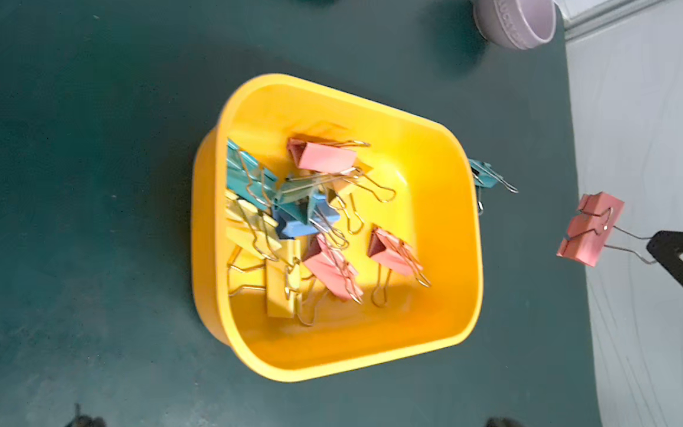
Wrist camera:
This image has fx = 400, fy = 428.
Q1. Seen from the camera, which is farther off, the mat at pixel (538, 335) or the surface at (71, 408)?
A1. the mat at pixel (538, 335)

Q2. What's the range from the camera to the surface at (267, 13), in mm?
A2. approximately 304 mm

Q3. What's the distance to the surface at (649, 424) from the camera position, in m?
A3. approximately 0.620 m

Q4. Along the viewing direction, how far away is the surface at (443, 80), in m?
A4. approximately 0.458 m

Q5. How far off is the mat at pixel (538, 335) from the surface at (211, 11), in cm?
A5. approximately 51.0 cm

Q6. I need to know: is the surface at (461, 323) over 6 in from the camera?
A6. yes

